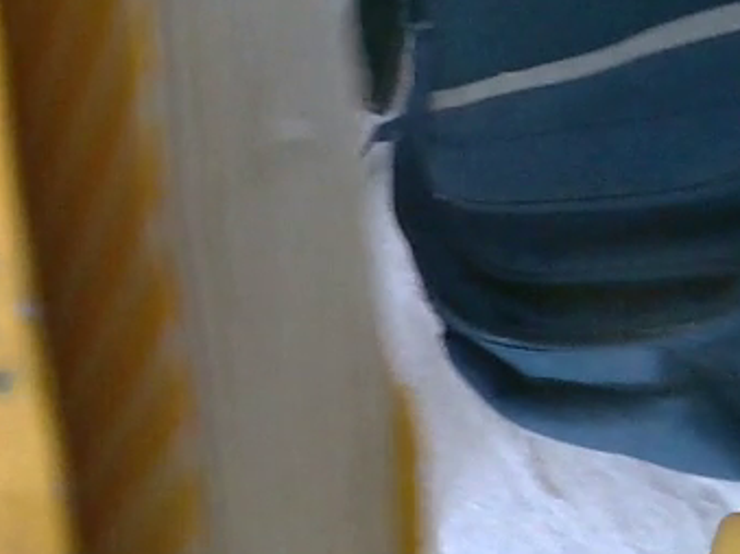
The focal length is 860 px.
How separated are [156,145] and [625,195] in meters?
0.251

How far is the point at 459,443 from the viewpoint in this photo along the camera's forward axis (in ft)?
1.521

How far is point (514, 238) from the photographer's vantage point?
340mm

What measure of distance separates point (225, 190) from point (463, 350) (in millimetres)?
307

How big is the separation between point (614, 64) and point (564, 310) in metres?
0.087

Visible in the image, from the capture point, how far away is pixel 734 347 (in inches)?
9.62

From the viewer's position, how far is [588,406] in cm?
29.0

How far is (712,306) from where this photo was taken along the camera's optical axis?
0.247m

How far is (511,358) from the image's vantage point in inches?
12.55

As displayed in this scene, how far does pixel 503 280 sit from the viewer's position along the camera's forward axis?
345 mm

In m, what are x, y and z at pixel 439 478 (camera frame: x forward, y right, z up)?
(0.474, 0.037, -0.109)

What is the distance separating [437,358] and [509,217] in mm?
163

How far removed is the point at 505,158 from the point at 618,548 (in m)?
0.164

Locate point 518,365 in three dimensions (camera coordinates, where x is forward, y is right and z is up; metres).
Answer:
(0.319, 0.053, -0.032)

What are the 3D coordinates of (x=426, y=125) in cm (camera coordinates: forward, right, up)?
(40.8, 2.6, 7.2)

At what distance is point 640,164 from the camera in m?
0.274

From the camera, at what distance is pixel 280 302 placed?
0.197 ft
